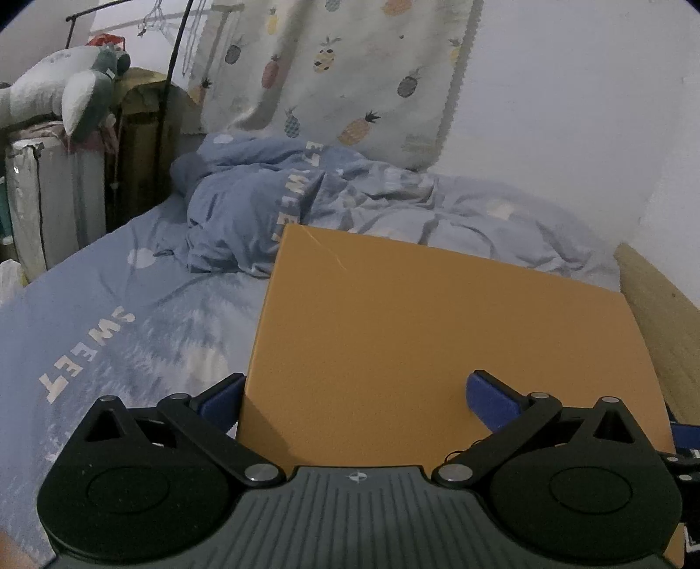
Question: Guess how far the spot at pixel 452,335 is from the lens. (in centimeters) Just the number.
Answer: 14.5

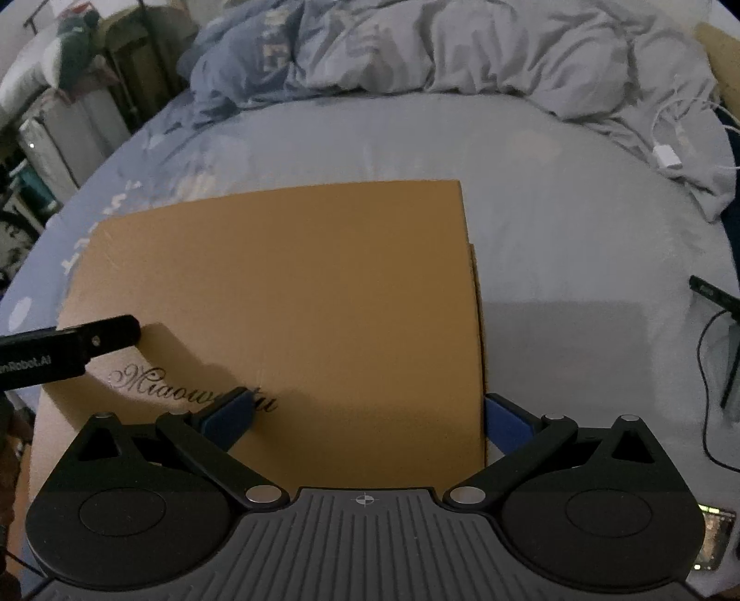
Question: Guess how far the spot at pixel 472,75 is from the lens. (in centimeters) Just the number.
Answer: 58.4

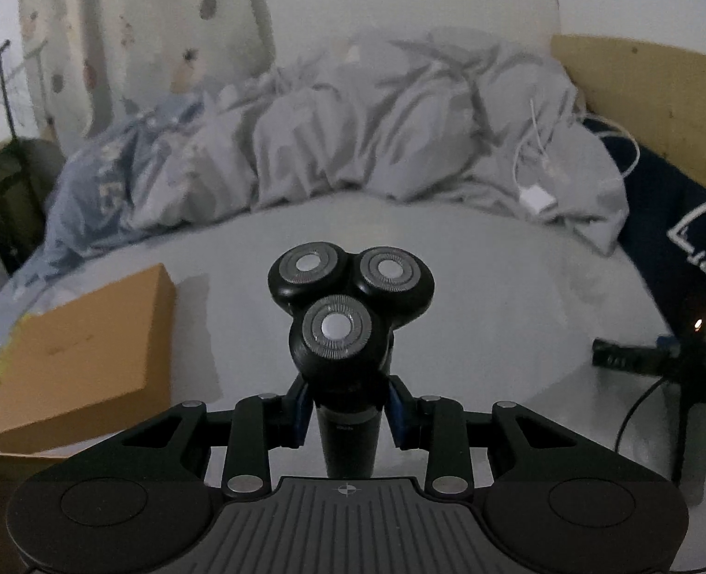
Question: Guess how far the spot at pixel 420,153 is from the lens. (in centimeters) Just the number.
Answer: 57.5

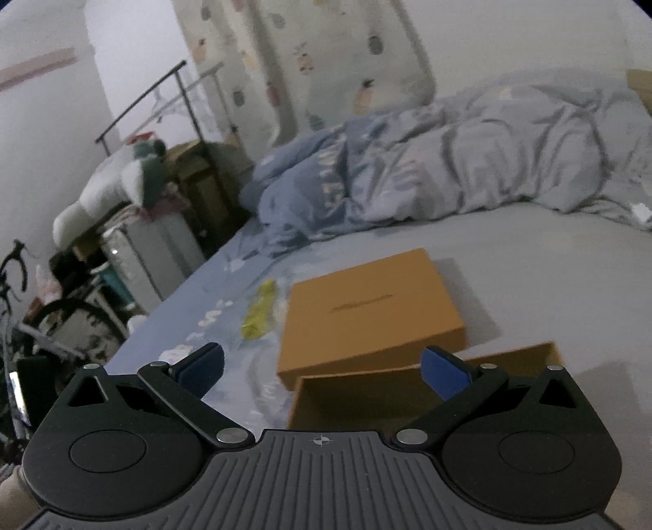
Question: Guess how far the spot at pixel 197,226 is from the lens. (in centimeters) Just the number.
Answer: 145.2

